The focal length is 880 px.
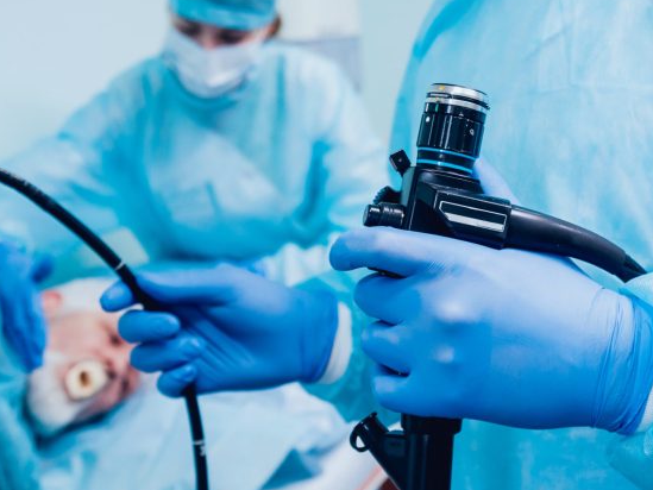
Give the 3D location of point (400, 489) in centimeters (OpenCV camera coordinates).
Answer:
(6, 19, 68)

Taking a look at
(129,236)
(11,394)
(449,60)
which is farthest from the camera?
(129,236)

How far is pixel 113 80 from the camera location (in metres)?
2.04

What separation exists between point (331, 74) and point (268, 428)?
0.89m

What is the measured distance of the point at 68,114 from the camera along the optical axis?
2143 millimetres

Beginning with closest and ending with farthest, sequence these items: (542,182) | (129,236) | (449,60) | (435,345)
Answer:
(435,345), (542,182), (449,60), (129,236)

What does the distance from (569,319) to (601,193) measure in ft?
0.61

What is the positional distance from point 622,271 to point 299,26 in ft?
6.56

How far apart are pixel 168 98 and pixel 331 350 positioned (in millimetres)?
1209

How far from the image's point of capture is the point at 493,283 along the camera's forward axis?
61 centimetres

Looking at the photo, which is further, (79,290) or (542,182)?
(79,290)

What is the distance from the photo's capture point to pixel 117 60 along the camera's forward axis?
2299mm

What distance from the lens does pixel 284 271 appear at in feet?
6.02

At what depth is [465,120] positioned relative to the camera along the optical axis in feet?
2.03

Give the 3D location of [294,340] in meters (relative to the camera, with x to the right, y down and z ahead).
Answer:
(-0.03, 0.10, 0.90)

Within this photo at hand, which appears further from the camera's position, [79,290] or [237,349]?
[79,290]

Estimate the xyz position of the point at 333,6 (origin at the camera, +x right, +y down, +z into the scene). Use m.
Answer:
(0.02, -0.71, 2.61)

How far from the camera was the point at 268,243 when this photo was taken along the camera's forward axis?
205 centimetres

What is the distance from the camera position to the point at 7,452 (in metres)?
1.26

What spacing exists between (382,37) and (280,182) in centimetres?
118

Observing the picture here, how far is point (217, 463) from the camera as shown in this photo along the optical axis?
145 centimetres

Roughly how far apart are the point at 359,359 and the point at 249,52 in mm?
1134

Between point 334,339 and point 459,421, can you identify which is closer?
point 459,421
